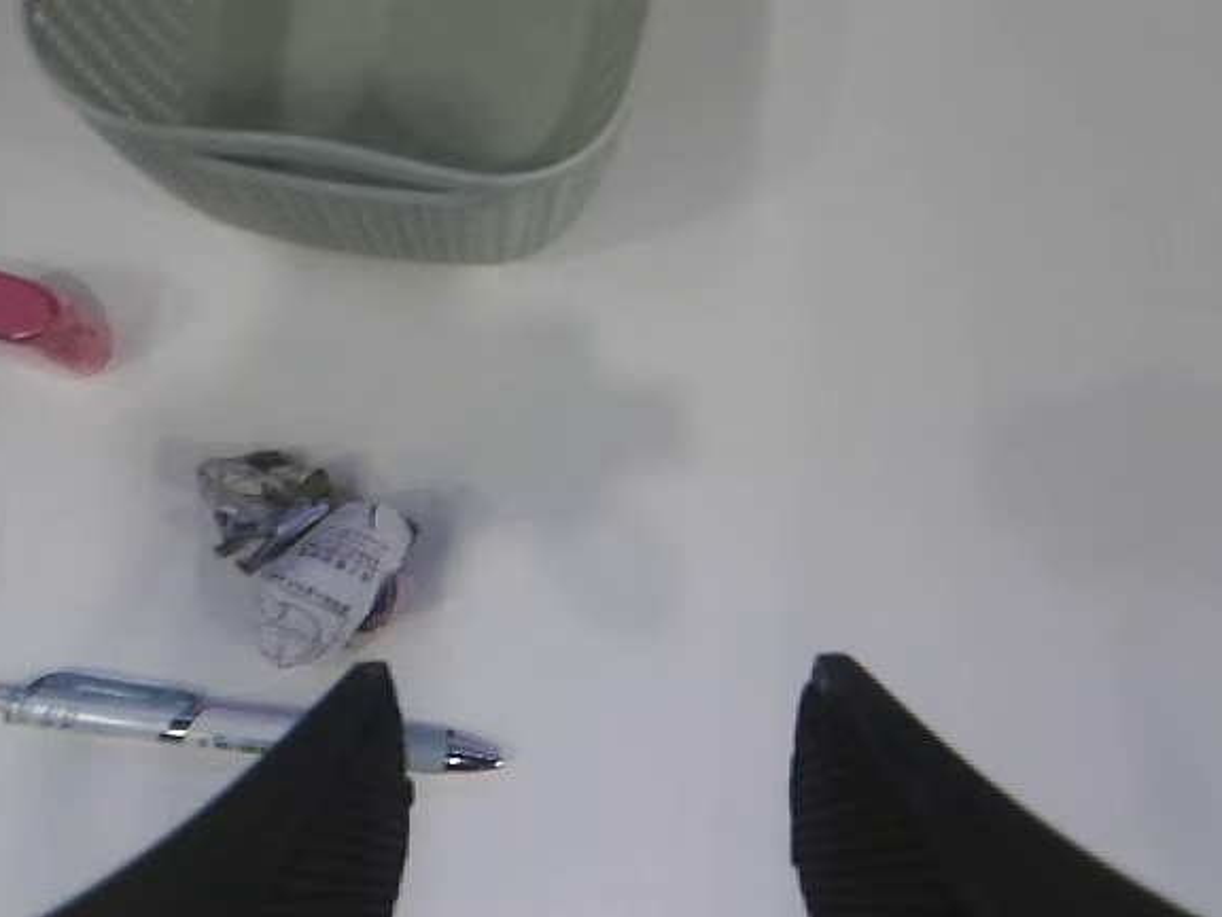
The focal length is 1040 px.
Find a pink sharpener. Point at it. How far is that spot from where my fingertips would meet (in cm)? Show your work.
Where the fingertips would meet: at (595, 688), depth ≈ 12.1 cm
Pink sharpener: at (13, 308), depth ≈ 28.8 cm
Ahead = object depth - fingertip depth = 28.8 - 12.1 = 16.7 cm
Right of the fingertips ≈ -16.1 cm
Down from the fingertips ≈ -7.0 cm
Total distance = √(ahead² + right² + down²) = √(16.7² + (-16.1)² + (-7.0)²) = 24.2 cm
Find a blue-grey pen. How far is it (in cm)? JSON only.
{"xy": [75, 699], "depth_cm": 29.5}
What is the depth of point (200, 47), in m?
0.339
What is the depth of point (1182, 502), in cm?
34.6
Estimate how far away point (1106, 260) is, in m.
0.361
